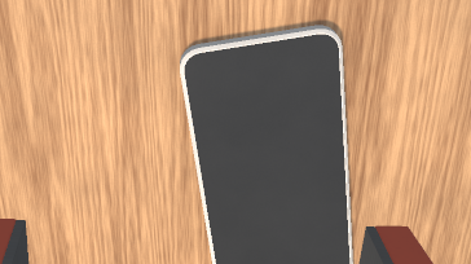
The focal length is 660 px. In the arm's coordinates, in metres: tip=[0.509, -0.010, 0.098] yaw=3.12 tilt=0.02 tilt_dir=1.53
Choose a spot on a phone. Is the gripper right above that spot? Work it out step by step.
Phone: at (272, 160)
Where the gripper would land: (177, 27)
Offset right in the image ≈ 0.049 m
Offset up in the image ≈ -0.067 m
Image right, in the arm's axes = (cos(yaw), sin(yaw)) = (cos(3.12), sin(3.12)) = (-1.000, 0.022)
Image up, in the arm's axes = (-sin(yaw), cos(yaw)) = (-0.022, -1.000)
Move = offset right × image right + offset up × image up = 0.049 × (-1.000, 0.022) + (-0.067) × (-0.022, -1.000) = (-0.048, 0.068) m
Target = tip + move = (0.509, -0.010) + (-0.048, 0.068) = (0.461, 0.058) m
Length of the move = √((-0.048)² + 0.068²) = 0.083 m
Lined up (within 0.02 m)? 0.083 ≥ 0.02, so no
